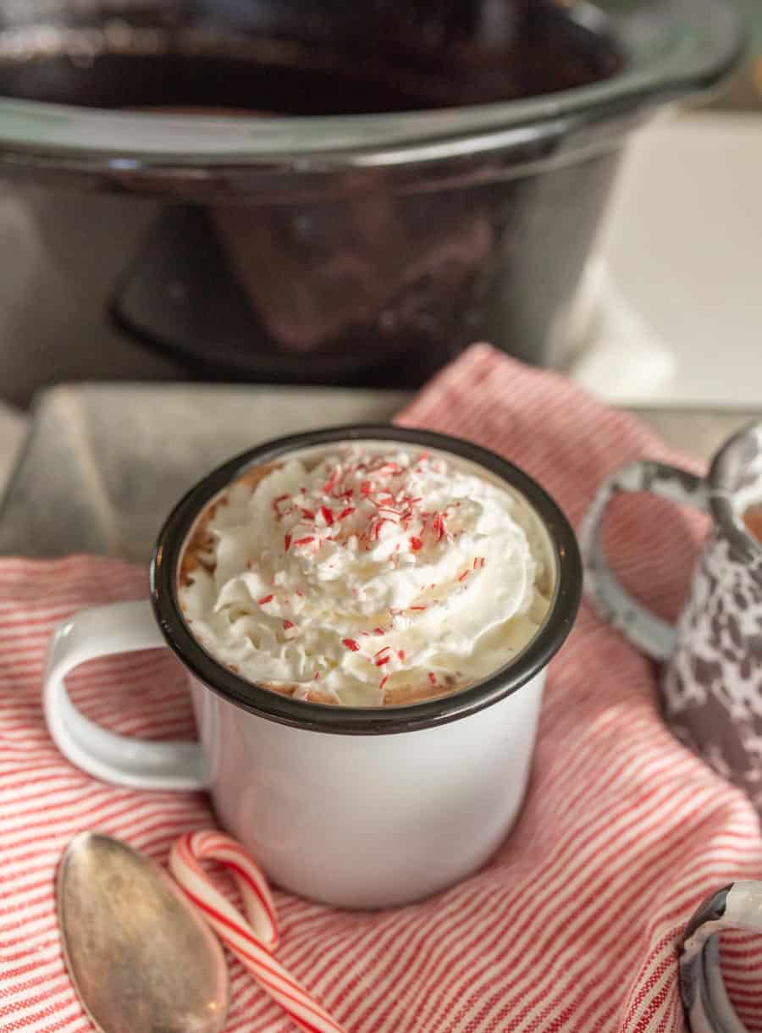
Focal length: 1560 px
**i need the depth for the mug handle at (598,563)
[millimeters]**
388 millimeters.

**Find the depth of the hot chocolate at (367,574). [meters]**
0.311 meters.

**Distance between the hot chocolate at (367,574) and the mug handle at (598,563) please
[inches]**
3.7 inches.

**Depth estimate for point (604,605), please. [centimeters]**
38.8 centimeters.

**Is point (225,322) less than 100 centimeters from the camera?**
Yes.

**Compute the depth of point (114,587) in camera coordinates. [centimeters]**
38.7 centimeters.

